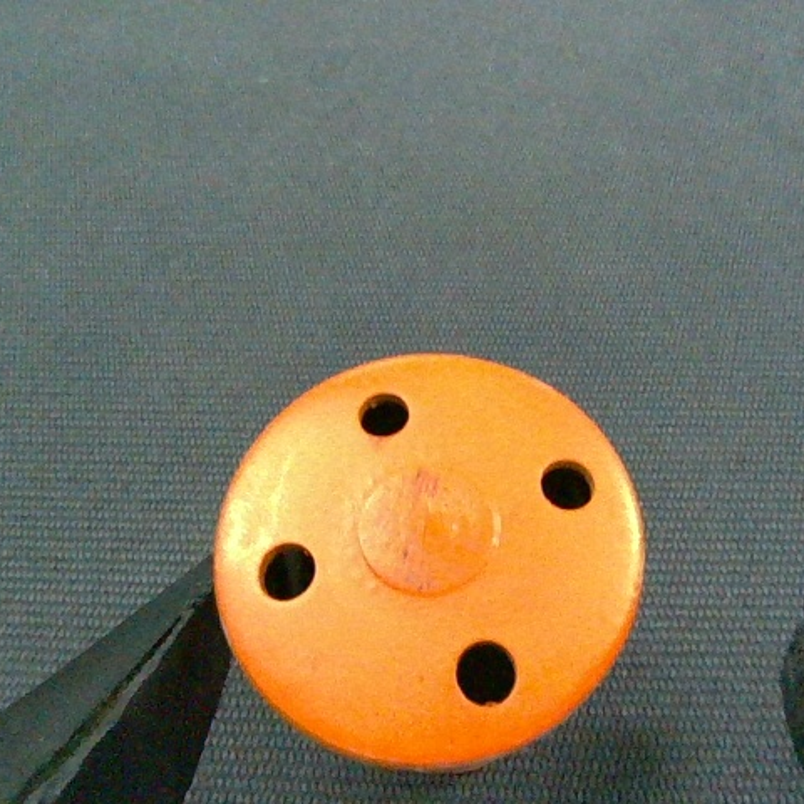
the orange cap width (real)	0.047m
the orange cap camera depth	0.071m
